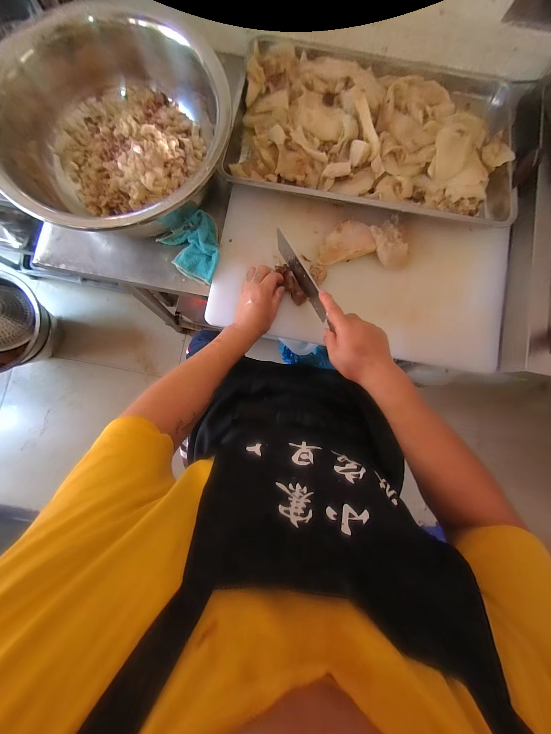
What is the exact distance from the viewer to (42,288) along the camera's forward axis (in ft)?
4.330

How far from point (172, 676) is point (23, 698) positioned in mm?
65

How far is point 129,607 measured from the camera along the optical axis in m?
0.155

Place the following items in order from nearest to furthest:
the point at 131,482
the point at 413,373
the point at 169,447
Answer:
the point at 131,482, the point at 169,447, the point at 413,373

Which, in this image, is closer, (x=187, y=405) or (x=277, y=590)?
(x=277, y=590)

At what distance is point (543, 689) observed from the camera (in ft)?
0.503

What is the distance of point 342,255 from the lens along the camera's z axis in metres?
0.518

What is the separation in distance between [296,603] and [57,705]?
0.432ft

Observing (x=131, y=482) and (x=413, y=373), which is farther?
(x=413, y=373)

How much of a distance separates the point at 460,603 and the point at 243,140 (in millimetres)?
790

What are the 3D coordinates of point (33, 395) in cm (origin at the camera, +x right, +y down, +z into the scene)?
(-118.8, 14.1, 125.2)

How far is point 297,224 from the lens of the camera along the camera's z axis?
0.547m

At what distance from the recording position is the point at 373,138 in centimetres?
49.8

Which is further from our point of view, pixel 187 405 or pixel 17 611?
pixel 187 405

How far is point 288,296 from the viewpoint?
52.7 centimetres

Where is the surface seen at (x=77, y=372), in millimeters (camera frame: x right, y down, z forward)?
(-972, 29, 1252)

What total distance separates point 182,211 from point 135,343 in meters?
1.002

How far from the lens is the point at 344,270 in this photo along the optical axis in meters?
0.541

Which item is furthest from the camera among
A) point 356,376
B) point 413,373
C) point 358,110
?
point 413,373

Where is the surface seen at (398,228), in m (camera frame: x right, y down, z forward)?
(0.261, -0.294, 0.540)

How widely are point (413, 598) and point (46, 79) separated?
0.845 metres

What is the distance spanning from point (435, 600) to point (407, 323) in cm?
45.4

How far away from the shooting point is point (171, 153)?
503 millimetres
